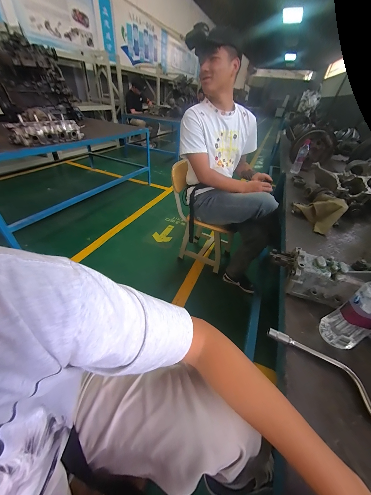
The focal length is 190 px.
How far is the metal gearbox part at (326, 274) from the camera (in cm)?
48.6
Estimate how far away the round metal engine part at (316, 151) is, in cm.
127.8
